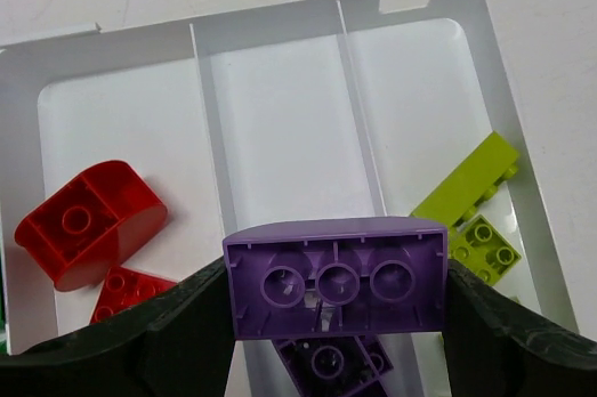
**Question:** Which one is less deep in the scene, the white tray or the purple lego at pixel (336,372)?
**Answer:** The purple lego

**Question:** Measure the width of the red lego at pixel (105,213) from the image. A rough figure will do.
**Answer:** 6 centimeters

